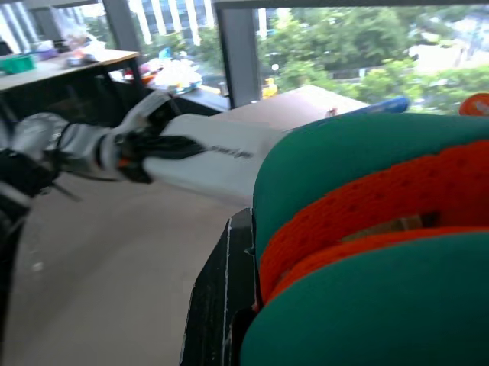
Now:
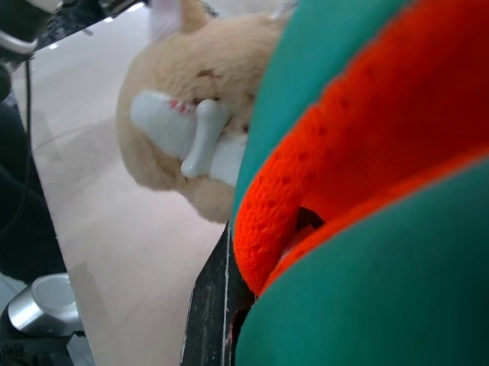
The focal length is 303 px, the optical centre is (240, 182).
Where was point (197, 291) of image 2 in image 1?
on the gripper
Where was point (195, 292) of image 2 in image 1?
on the gripper
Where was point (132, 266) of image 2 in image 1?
out of view
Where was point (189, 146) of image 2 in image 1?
out of view
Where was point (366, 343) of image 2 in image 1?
on the gripper
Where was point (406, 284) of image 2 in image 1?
on the gripper
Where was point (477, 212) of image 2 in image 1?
on the gripper
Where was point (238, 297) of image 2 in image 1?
on the gripper
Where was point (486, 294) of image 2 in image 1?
on the gripper
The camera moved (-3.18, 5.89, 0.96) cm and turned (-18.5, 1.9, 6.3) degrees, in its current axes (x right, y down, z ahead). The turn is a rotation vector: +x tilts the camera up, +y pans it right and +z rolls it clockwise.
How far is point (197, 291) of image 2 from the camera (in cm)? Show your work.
Same point in image 1: it moves with the camera, so can't triangulate
Estimated depth ≈ 7.2 cm
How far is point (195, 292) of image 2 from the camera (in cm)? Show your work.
Same point in image 1: it moves with the camera, so can't triangulate
Estimated depth ≈ 7.4 cm
